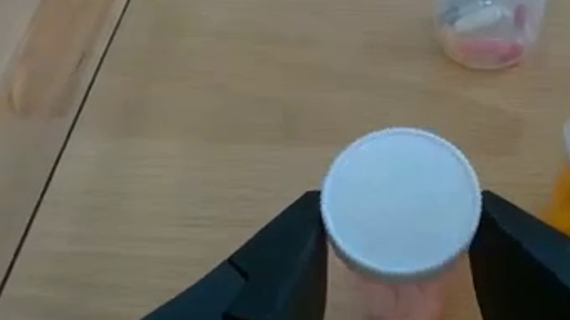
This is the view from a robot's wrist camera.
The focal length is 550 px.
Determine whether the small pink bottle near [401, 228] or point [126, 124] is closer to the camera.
the small pink bottle near [401, 228]
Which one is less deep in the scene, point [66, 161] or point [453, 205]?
point [453, 205]
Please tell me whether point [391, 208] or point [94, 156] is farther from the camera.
point [94, 156]
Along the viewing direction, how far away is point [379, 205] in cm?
9.0 cm
